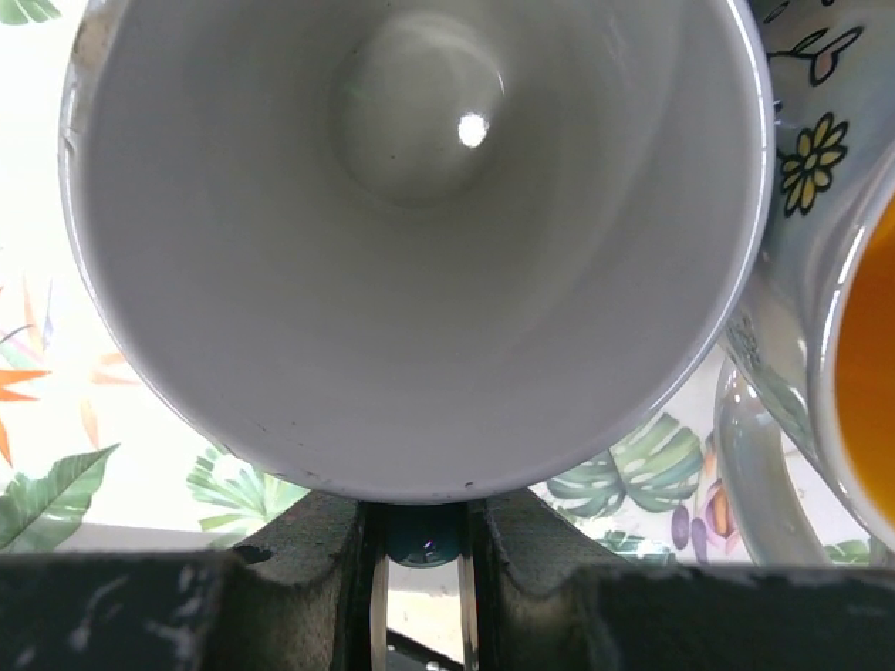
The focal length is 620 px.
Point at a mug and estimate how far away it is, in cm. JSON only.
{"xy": [416, 198], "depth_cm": 14.7}
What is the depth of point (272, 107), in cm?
11.5
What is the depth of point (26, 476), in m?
0.250
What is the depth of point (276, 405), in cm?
9.4
